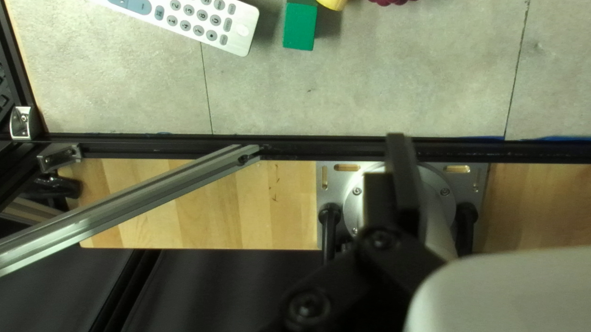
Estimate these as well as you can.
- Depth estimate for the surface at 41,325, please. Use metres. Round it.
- 1.06 metres.
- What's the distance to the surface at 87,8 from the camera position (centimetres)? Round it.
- 46 centimetres.
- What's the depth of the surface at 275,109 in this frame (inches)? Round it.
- 20 inches.
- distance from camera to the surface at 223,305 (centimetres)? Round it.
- 109 centimetres.
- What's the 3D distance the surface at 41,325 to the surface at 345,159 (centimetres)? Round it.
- 85 centimetres.
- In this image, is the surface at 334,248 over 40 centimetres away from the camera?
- Yes.
